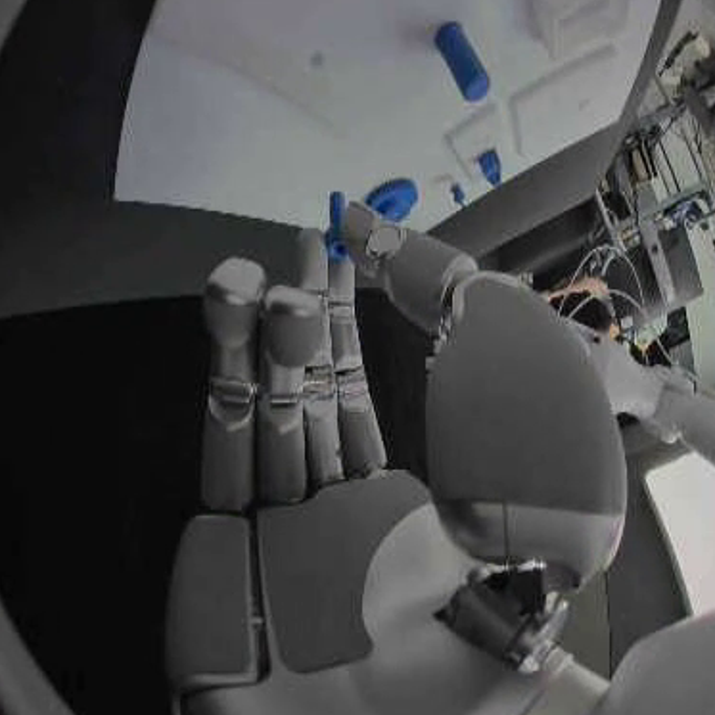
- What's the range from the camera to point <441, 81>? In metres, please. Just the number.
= 0.129
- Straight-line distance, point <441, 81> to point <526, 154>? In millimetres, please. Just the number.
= 183
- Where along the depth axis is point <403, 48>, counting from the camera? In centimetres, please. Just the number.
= 10.4
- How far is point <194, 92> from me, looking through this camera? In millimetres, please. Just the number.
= 92
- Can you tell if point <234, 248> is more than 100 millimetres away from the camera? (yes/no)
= yes
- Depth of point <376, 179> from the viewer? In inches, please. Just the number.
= 8.8
